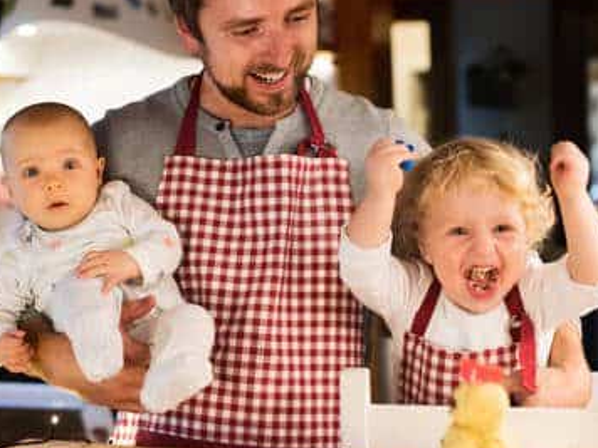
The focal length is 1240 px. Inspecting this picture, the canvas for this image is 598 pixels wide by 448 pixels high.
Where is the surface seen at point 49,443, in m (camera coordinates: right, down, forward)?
(-0.32, 0.28, 1.57)

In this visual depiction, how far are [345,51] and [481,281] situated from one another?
2283 millimetres

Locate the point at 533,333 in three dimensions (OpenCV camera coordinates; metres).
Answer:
(0.28, 0.13, 1.47)

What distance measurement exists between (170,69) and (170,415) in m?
2.28

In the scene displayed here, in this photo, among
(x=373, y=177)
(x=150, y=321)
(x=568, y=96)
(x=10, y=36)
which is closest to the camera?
(x=373, y=177)

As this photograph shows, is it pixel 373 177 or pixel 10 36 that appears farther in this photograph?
pixel 10 36

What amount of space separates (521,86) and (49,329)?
5.28 meters

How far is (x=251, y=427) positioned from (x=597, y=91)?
535 cm

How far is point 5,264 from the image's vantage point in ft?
5.32

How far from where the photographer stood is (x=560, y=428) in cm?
142

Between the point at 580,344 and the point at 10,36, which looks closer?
the point at 580,344

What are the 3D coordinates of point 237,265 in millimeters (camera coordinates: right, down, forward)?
(-83, 57, 1673)

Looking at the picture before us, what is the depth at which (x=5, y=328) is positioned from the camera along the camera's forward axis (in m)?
1.60

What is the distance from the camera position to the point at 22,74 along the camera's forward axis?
385 cm

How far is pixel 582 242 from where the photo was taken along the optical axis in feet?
4.44

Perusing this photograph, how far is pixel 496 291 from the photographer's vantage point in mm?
1425

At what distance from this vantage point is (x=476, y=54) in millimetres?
6645

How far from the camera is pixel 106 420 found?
3.33 metres

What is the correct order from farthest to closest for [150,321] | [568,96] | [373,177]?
[568,96], [150,321], [373,177]

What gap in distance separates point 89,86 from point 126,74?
134mm

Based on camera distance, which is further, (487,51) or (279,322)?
(487,51)

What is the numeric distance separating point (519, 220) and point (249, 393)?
0.49 metres

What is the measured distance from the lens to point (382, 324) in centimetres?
188
